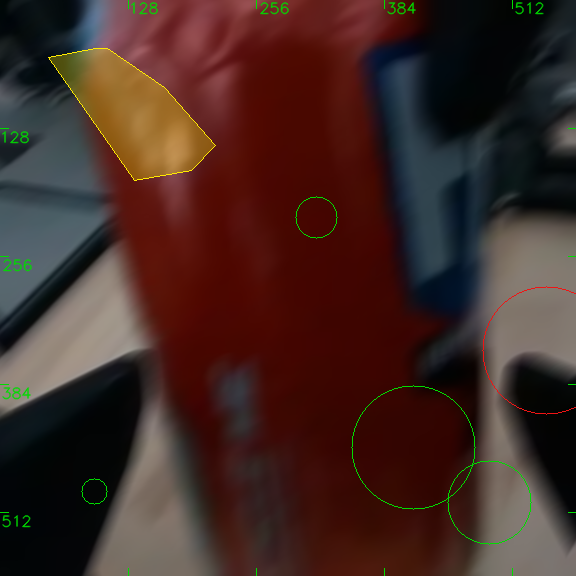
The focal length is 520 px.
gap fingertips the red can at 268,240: 4.7 cm
